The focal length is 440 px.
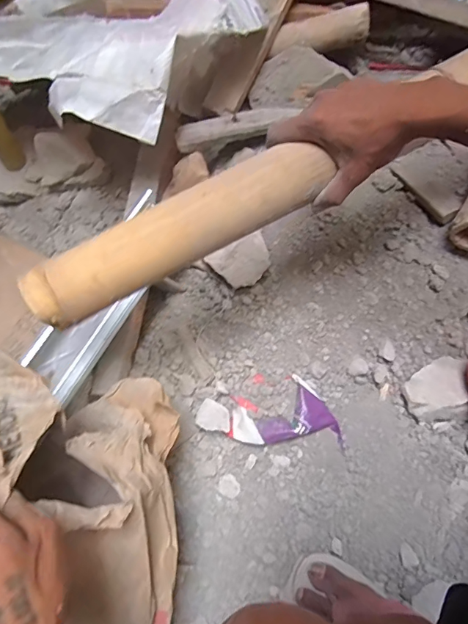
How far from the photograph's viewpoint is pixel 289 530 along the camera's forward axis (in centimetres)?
56.3

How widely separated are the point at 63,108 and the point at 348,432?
556 millimetres

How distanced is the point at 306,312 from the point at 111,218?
370mm

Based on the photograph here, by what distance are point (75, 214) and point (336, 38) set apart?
0.535m

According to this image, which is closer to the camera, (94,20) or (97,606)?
(97,606)

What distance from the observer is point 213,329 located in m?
0.648

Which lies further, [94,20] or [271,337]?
[94,20]

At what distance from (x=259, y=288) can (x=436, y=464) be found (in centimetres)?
34.1

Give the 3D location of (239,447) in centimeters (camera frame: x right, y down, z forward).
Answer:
(0.7, 18.4, 59.4)

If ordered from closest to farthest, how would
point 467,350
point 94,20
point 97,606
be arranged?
point 97,606, point 467,350, point 94,20

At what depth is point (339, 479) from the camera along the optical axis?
0.577 meters

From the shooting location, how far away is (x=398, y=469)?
58.3 centimetres

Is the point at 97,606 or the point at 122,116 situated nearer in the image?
the point at 97,606

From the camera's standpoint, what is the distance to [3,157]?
75.2 cm

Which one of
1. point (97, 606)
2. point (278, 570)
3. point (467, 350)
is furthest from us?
point (467, 350)

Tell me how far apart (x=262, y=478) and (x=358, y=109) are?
1.486 ft

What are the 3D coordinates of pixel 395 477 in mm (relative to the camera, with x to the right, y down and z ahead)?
(214, 219, 581)

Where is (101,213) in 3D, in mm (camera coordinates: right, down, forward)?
(-226, -168, 746)

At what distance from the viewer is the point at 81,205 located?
75.4 centimetres

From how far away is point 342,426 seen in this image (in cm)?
58.9

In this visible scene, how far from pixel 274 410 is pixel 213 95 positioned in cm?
51.9

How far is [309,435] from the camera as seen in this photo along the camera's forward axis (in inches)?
23.15

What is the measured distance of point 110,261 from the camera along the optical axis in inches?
15.59
